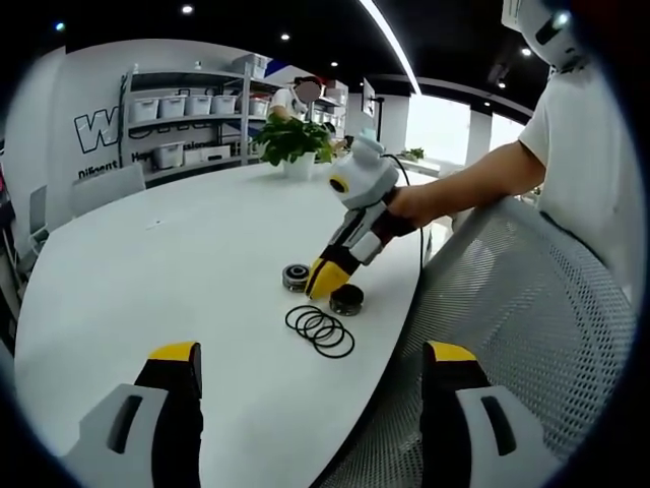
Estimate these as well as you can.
<question>Could you estimate how far the potted plant at (293, 136) is from the camera, in inches?</question>
<answer>31.6</answer>
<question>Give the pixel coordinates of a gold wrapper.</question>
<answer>Not in view.</answer>
<question>Can you tell me whether the point at (223, 197) or the point at (206, 106) is closer to the camera?</question>
<answer>point at (223, 197)</answer>
